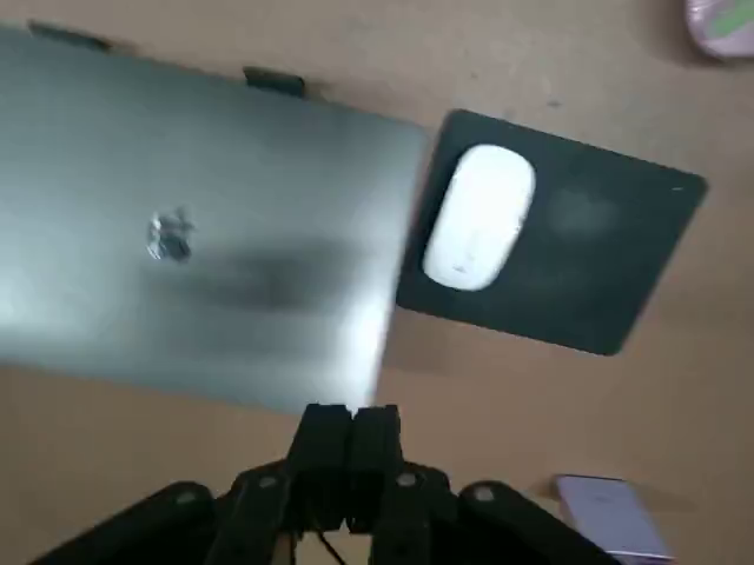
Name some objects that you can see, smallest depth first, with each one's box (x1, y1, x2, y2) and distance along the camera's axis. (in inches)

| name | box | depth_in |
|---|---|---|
| silver laptop | [0, 28, 426, 411] | 11.7 |
| white computer mouse | [423, 145, 535, 291] | 12.8 |
| black mouse pad | [397, 111, 706, 355] | 14.1 |

